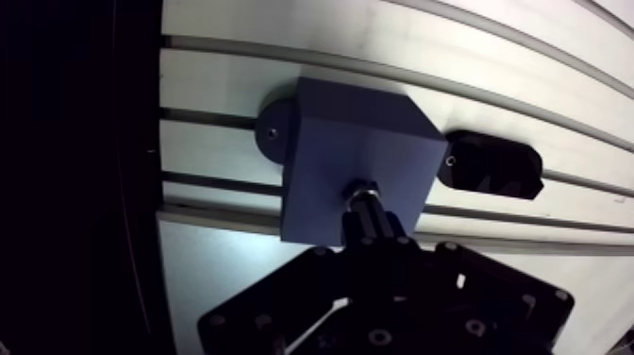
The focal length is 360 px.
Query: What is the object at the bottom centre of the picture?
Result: A black robotic gripper.
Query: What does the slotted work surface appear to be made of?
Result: Metal, possibly aluminium.
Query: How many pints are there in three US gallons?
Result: There are 24 US pints in three US gallons.
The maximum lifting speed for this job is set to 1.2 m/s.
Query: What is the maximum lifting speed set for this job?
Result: 1.2 m/s.
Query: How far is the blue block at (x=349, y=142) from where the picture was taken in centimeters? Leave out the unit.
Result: 16.9
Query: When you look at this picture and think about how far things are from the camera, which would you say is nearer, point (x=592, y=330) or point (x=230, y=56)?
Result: point (x=230, y=56)
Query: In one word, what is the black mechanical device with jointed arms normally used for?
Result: Gripping
